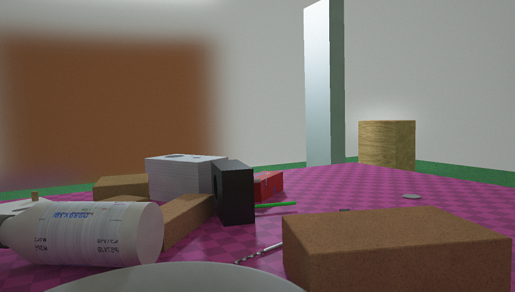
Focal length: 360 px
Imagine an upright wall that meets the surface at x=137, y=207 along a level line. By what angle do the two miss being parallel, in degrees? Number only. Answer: 71
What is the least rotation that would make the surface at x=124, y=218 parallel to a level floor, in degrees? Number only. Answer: 45
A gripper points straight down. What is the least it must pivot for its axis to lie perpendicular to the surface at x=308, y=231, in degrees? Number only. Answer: 0
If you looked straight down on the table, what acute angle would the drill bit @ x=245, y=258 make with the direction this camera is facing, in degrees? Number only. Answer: 47
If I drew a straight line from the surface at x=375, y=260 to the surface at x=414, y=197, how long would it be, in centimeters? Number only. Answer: 32.7
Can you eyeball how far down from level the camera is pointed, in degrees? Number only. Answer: 5
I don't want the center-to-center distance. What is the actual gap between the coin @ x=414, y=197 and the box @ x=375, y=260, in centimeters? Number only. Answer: 20.0
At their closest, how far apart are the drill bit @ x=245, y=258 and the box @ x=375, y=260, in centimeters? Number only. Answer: 2.8
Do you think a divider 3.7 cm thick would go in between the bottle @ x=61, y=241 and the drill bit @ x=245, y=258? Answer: yes
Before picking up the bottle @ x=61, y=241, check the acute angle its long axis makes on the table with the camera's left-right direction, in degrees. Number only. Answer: 8
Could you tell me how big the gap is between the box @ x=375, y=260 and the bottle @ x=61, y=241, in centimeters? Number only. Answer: 11.1
